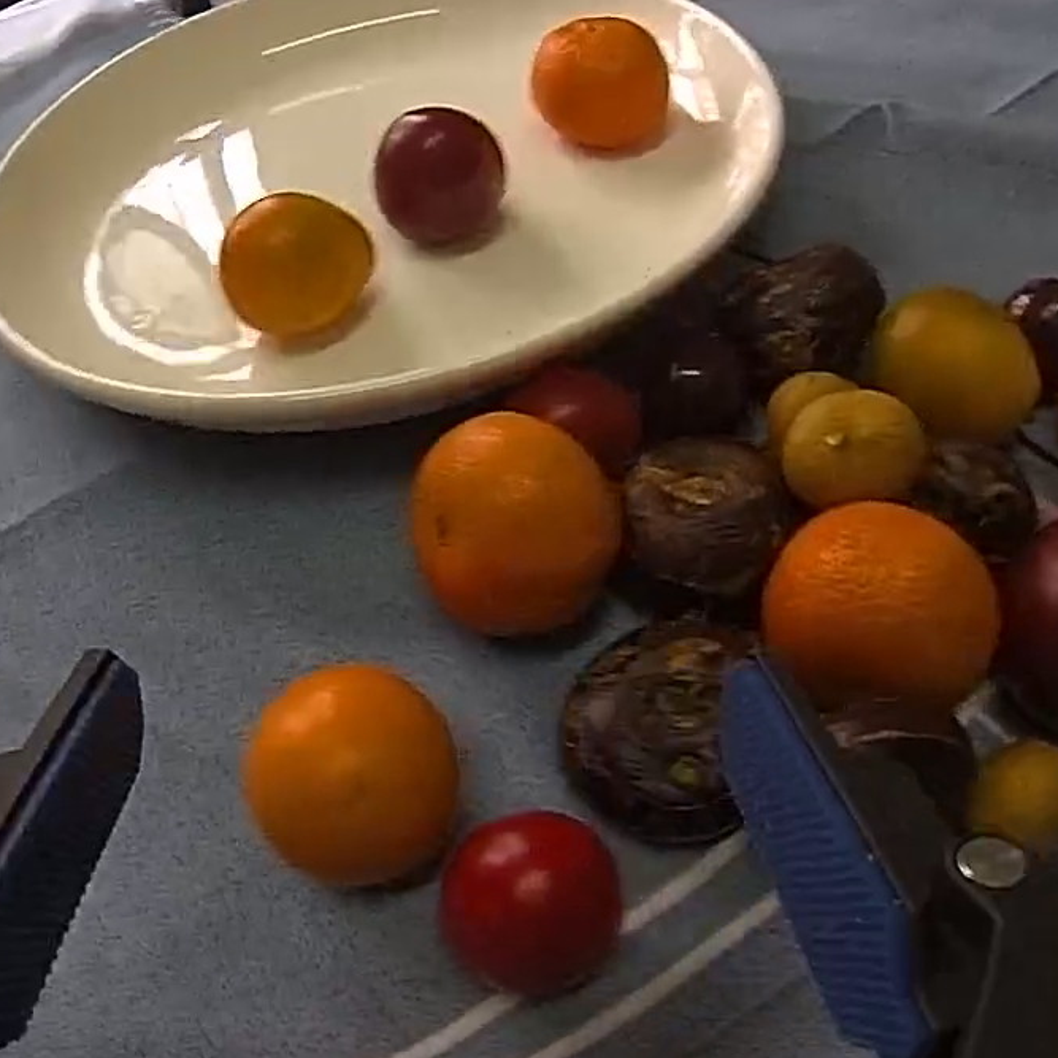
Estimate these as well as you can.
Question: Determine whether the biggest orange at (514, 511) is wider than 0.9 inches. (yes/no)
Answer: Yes

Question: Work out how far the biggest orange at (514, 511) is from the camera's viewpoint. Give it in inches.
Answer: 7.0 inches

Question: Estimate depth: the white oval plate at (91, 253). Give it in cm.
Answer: 30.6 centimeters

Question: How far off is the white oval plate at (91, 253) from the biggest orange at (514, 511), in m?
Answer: 0.194 meters

